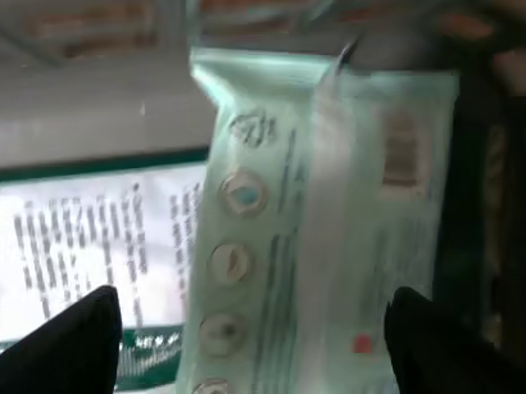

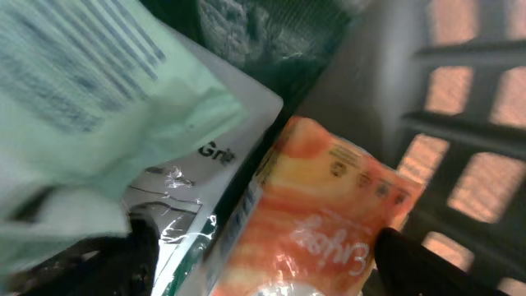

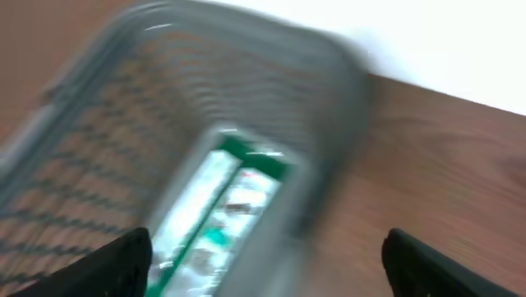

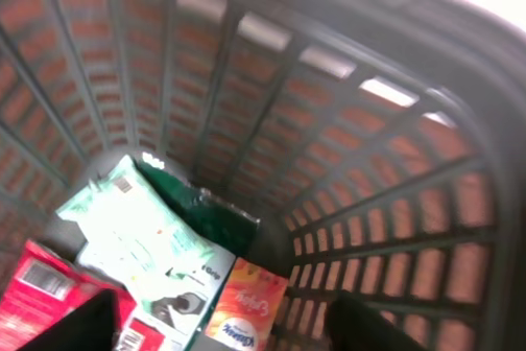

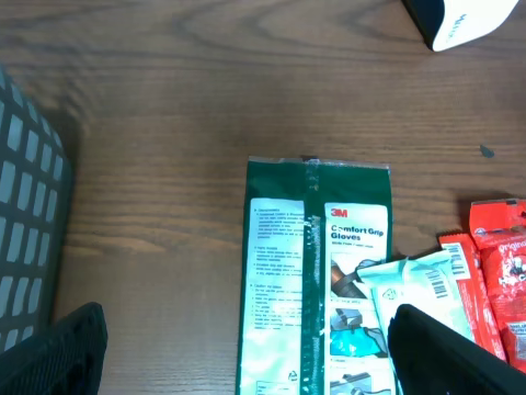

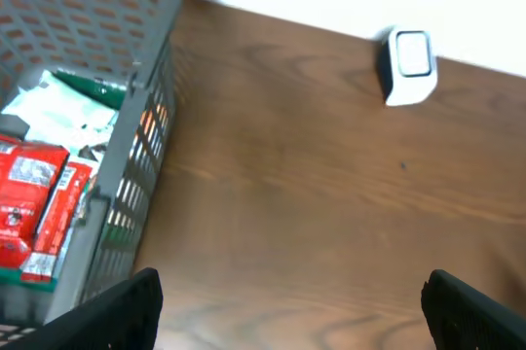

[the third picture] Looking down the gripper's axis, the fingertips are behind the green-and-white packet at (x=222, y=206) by 28.6cm.
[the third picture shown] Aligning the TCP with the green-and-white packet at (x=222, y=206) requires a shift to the left.
